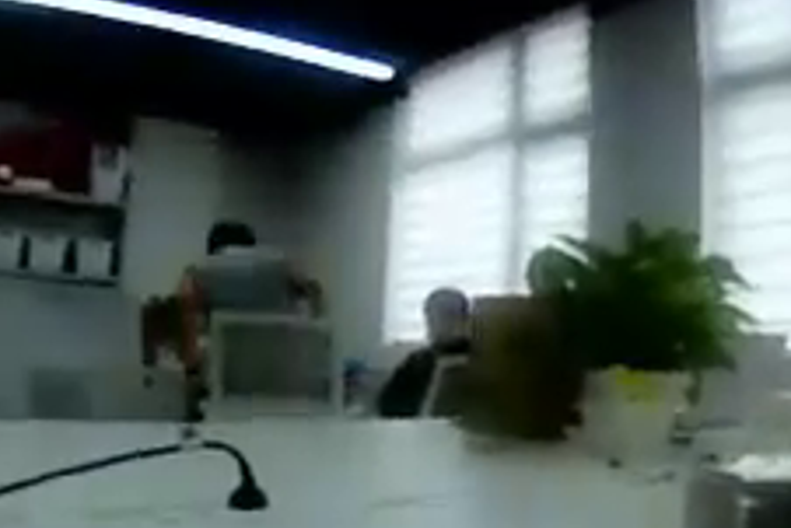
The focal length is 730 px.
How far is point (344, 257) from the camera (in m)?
5.21
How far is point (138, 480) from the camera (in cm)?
68.7
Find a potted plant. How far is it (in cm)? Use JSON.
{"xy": [649, 316], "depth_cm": 108.7}
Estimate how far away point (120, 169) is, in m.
5.03
